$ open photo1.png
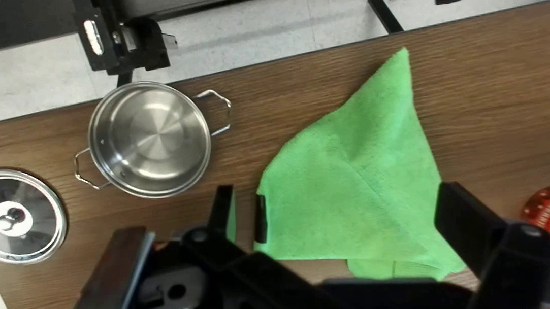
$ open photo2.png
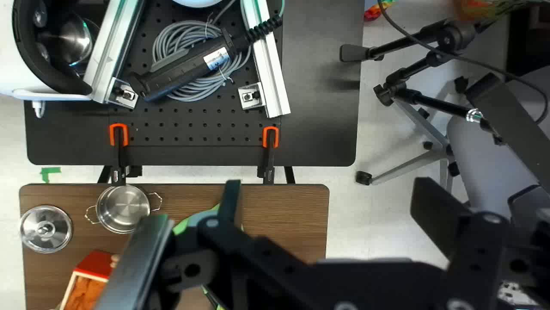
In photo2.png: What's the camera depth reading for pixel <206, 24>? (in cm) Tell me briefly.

I'd say 55.0 centimetres.

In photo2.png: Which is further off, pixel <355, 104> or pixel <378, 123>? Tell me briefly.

pixel <378, 123>

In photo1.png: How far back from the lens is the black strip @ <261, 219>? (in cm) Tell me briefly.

The black strip @ <261, 219> sits about 34.6 centimetres away.

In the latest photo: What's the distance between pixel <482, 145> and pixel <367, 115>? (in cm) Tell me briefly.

About 60.6 centimetres.

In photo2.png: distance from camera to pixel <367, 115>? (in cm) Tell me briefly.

Roughly 143.4 centimetres.

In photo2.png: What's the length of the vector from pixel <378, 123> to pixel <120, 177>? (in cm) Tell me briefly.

I'd say 116.3 centimetres.

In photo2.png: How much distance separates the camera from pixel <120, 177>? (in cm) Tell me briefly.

Estimated at 57.6 centimetres.

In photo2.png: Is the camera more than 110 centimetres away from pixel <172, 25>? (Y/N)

N

